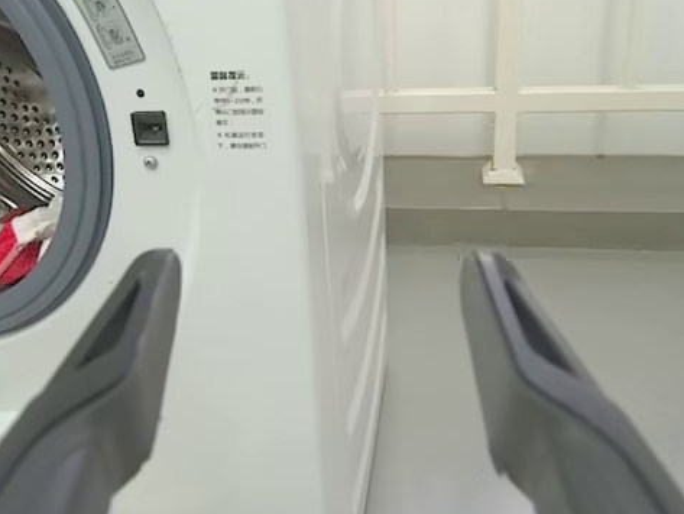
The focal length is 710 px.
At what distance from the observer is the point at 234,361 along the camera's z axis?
484 millimetres

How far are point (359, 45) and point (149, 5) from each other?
0.863ft

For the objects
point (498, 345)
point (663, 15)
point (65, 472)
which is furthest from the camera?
point (663, 15)

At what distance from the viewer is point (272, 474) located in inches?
20.79

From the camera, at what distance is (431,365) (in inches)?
39.64

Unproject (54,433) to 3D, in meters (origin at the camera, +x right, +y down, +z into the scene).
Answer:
(-0.030, 0.018, 0.072)

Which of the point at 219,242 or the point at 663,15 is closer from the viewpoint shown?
the point at 219,242

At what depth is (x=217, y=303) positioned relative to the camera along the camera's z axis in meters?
0.464

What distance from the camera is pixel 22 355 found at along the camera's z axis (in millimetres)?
534

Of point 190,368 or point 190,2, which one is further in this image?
point 190,368

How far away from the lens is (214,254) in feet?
1.470

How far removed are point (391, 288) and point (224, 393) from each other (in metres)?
0.723

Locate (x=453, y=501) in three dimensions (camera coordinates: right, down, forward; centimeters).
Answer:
(11.6, 26.2, 79.5)

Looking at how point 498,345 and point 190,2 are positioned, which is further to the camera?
point 190,2

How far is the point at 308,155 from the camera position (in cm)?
42.5

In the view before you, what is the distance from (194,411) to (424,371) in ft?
1.744

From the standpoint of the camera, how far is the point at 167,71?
1.347 feet

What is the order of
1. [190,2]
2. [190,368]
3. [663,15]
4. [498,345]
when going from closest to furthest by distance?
[498,345]
[190,2]
[190,368]
[663,15]

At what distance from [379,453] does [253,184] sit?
1.724 feet

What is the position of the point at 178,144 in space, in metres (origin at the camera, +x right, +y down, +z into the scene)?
(-0.104, -0.071, 0.432)

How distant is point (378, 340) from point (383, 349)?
0.048 metres

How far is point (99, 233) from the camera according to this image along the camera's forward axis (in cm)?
47.8

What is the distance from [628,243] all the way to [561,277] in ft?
0.532
